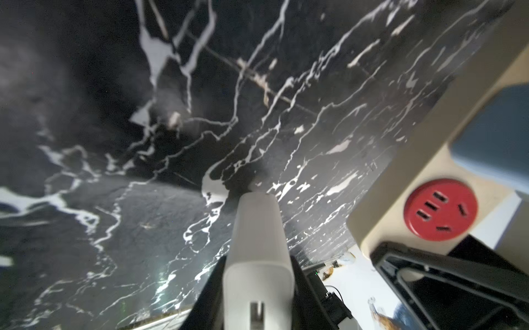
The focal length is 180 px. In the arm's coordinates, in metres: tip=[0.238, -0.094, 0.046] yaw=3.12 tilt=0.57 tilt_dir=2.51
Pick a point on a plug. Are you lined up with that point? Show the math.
Plug: at (257, 256)
Where the gripper would land: (229, 203)
Offset right in the image: about -0.003 m
Offset up in the image: about 0.028 m (as if seen from straight overhead; perspective puts the point's pixel below the landing spot)
Image right, in the arm's axes = (cos(yaw), sin(yaw)) = (cos(3.12), sin(3.12)) = (-1.000, 0.022)
Image up, in the arm's axes = (-sin(yaw), cos(yaw)) = (-0.022, -1.000)
Move = offset right * image right + offset up * image up = -0.003 * (-1.000, 0.022) + 0.028 * (-0.022, -1.000) = (0.002, -0.028) m
New position = tip + move = (0.238, -0.094) + (0.002, -0.028) = (0.240, -0.122) m
Distance to move = sqrt(0.002^2 + (-0.028)^2) = 0.028 m
Lined up (within 0.02 m)? 0.028 >= 0.02, so no
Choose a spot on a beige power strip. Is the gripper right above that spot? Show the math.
Beige power strip: at (401, 177)
Where the gripper would land: (229, 203)
Offset right in the image: about 0.095 m
Offset up in the image: about 0.019 m
Image right, in the arm's axes = (cos(yaw), sin(yaw)) = (cos(3.12), sin(3.12)) = (-1.000, 0.022)
Image up, in the arm's axes = (-sin(yaw), cos(yaw)) = (-0.022, -1.000)
Move = offset right * image right + offset up * image up = 0.095 * (-1.000, 0.022) + 0.019 * (-0.022, -1.000) = (-0.095, -0.017) m
New position = tip + move = (0.238, -0.094) + (-0.095, -0.017) = (0.143, -0.111) m
Distance to move = sqrt((-0.095)^2 + (-0.017)^2) = 0.097 m
Lined up (within 0.02 m)? 0.097 >= 0.02, so no
